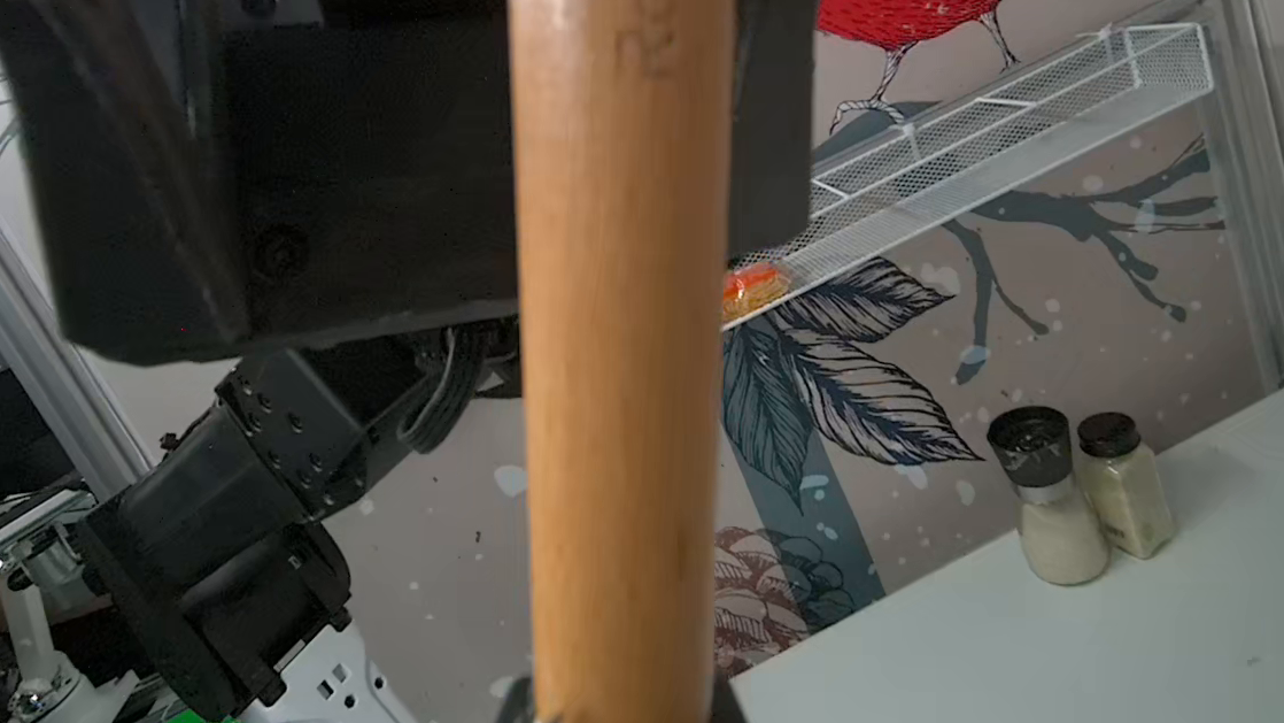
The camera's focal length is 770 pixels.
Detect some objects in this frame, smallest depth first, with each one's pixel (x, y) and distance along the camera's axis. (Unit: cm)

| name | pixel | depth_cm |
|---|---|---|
| glass spice jar | [1116, 472] | 62.0 |
| white wire shelf | [948, 160] | 63.7 |

